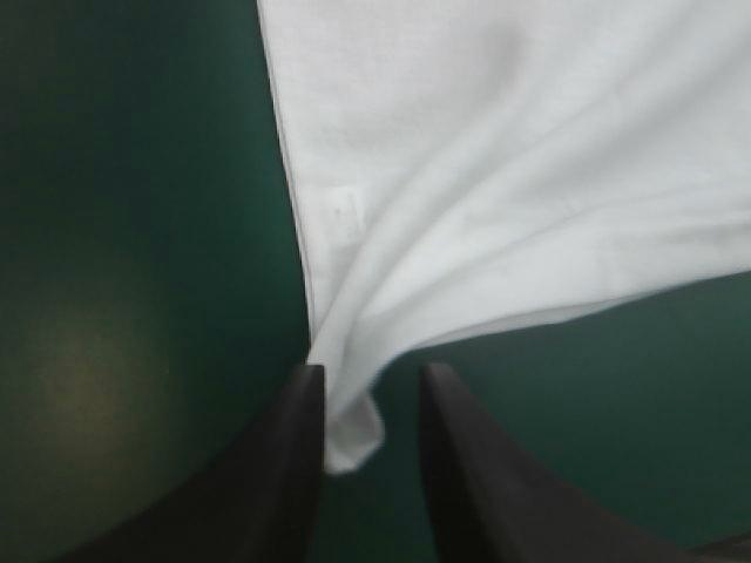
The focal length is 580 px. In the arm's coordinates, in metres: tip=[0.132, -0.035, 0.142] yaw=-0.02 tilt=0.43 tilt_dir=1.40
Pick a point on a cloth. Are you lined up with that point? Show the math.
Cloth: pixel (458, 187)
Where the gripper would land: (365, 370)
Offset right in the picture: about 0.032 m
Offset up in the picture: about 0.056 m
Picture right, in the arm's axes = (cos(yaw), sin(yaw)) = (cos(-0.02), sin(-0.02)) = (1.000, -0.020)
Picture up, in the arm's axes = (-sin(yaw), cos(yaw)) = (0.020, 1.000)
Move = offset right * picture right + offset up * picture up = 0.032 * (1.000, -0.020) + 0.056 * (0.020, 1.000) = (0.033, 0.055) m
Goal = tip + move = (0.132, -0.035) + (0.033, 0.055) = (0.165, 0.020) m
Distance to move = sqrt(0.033^2 + 0.055^2) = 0.064 m
Lined up (within 0.02 m)? 0.064 >= 0.02, so no
